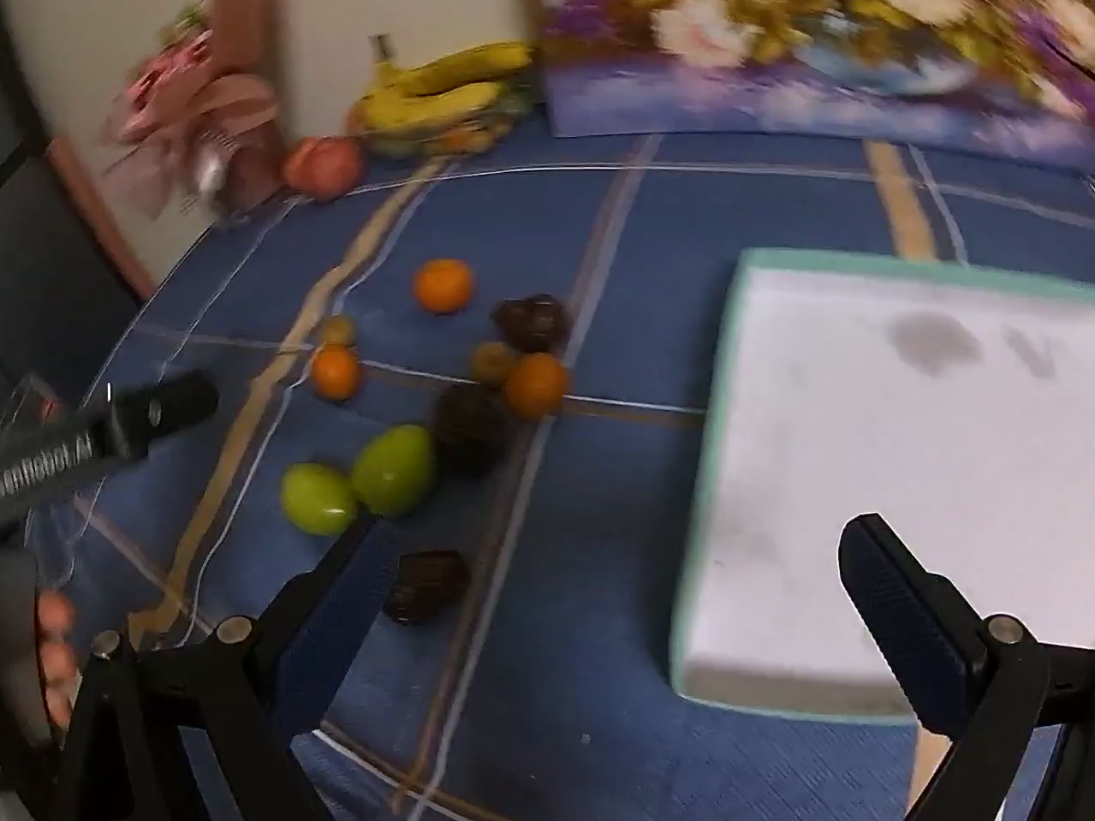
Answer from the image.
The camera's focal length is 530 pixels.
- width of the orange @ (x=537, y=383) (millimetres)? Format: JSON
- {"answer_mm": 30}
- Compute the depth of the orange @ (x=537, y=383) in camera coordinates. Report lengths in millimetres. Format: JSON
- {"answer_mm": 257}
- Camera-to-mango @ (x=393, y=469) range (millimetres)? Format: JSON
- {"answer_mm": 236}
